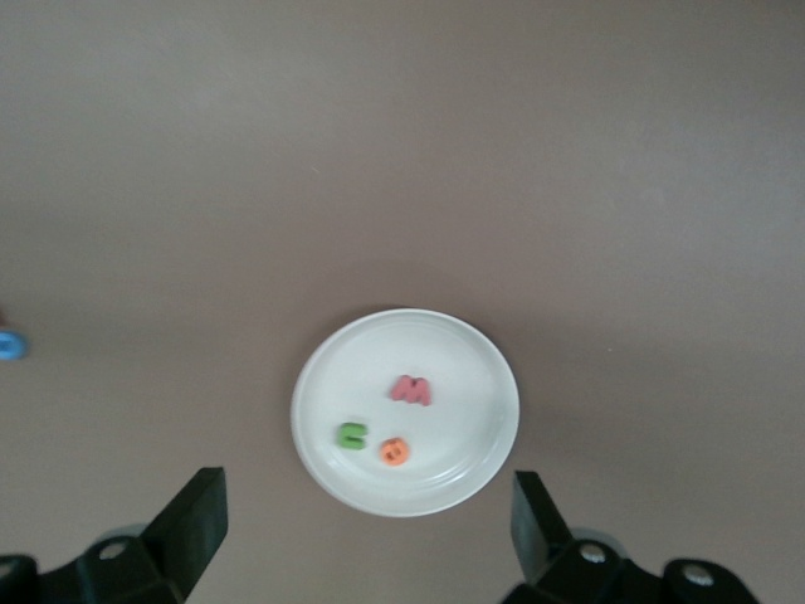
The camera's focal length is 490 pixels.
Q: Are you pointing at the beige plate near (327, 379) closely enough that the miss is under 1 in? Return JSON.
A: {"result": false}
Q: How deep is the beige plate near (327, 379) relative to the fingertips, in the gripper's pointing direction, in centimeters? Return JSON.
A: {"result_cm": 26.4}
